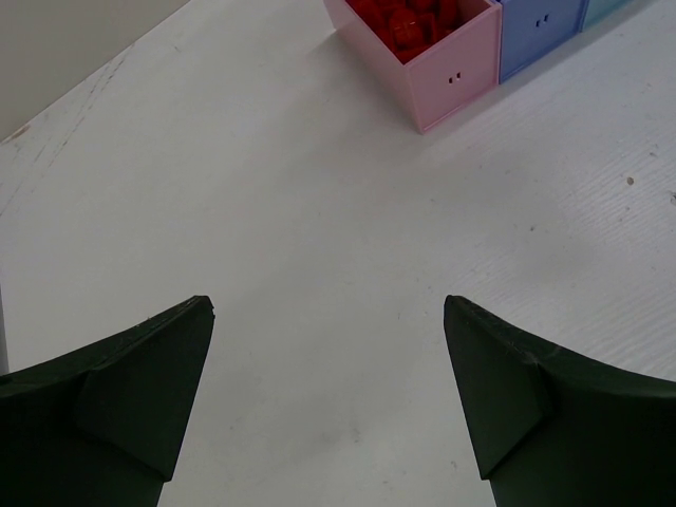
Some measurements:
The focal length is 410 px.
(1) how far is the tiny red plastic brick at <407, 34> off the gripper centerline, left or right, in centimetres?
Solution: 5.4 cm right
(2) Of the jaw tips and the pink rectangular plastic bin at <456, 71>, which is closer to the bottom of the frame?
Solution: the jaw tips
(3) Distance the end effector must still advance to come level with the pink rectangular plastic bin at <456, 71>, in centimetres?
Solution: 21.4 cm
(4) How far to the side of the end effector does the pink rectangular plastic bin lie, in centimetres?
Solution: 9.1 cm right
